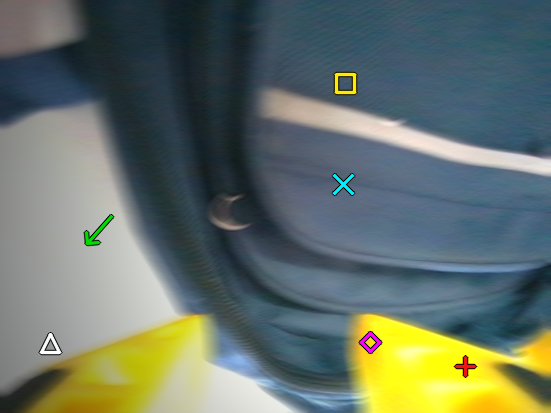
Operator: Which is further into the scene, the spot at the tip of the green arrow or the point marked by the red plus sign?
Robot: The spot at the tip of the green arrow
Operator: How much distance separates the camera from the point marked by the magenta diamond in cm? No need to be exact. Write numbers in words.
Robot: Eight centimetres
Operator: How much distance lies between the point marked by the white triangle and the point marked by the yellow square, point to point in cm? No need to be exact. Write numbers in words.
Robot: Eighteen centimetres
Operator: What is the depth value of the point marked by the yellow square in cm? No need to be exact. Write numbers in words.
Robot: Fifteen centimetres
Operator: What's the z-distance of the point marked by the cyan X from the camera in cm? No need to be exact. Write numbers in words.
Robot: Fifteen centimetres
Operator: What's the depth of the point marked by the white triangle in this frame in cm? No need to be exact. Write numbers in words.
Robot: Sixteen centimetres
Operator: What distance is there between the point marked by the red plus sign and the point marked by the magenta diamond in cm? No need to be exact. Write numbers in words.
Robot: Two centimetres
